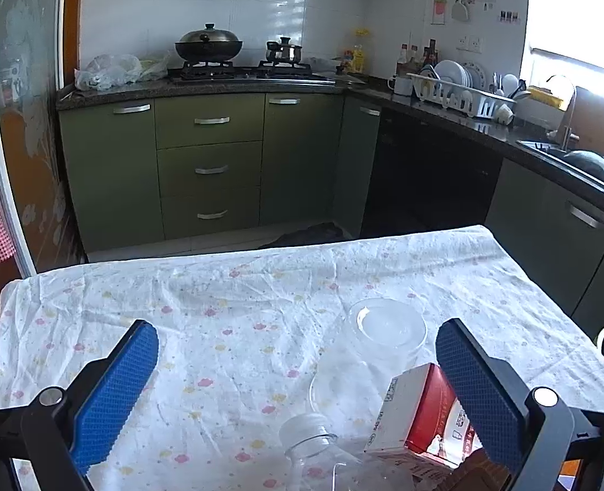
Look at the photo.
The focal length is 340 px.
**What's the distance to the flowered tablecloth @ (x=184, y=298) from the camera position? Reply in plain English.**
The flowered tablecloth @ (x=184, y=298) has a depth from the camera of 0.30 metres.

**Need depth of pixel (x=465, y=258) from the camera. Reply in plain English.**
The estimated depth of pixel (x=465, y=258) from the camera is 0.41 metres.

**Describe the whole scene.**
A two-fingered gripper with blue pads reaches over a table covered in a white cloth with a small floral pattern. Clear plastic items and a red and white box sit near the gripper. Behind the table is a kitchen with green cabinets, a dark countertop, a gas stove with cookware, a dish rack and a sink.

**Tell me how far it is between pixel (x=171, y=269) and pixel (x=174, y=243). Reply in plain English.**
The direct distance between pixel (x=171, y=269) and pixel (x=174, y=243) works out to 1.29 metres.

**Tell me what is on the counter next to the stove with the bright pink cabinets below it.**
The cabinets are green, not pink; a clear plastic bag is there.

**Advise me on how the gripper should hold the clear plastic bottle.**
Grip it gently to avoid crushing it.

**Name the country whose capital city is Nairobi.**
Kenya

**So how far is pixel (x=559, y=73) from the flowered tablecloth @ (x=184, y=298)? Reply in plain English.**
From pixel (x=559, y=73) to the flowered tablecloth @ (x=184, y=298) it is 1.63 metres.

